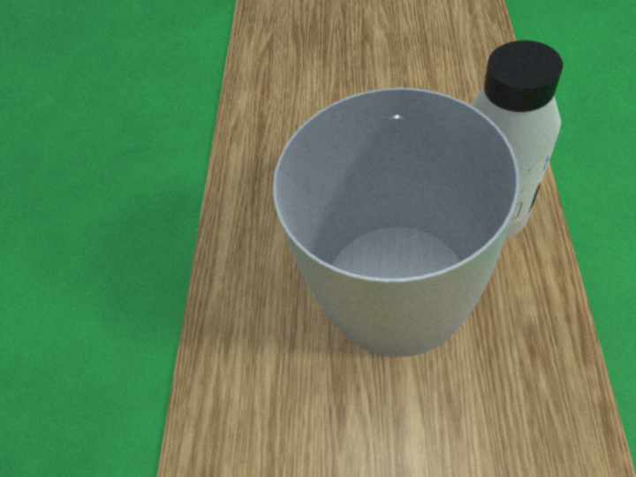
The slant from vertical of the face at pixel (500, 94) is 0 deg.
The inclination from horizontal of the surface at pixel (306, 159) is 89 deg.
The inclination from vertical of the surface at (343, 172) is 3 deg.
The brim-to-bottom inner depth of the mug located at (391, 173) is 10.0 centimetres.
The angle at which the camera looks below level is 57 deg.
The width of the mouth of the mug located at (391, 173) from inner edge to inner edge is 9.3 centimetres.
